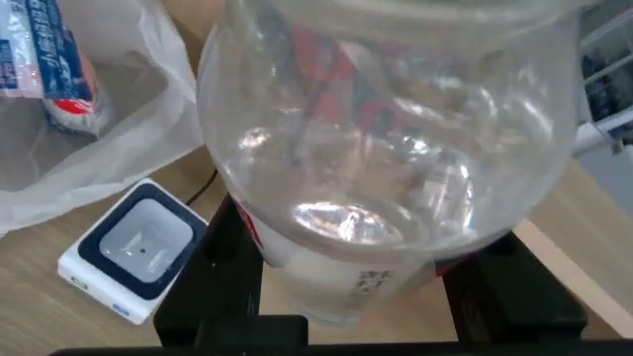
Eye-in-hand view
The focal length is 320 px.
The distance from the camera to the scanner seen at x=134, y=246 is 342 mm.
The spot at pixel x=129, y=273 sits 331 mm from the camera.
Looking through the camera, the spot at pixel x=441, y=330 is about 477 mm away.
A string stretched from the scanner seen at x=134, y=246 to the spot at pixel x=129, y=273 would measure 28 mm.
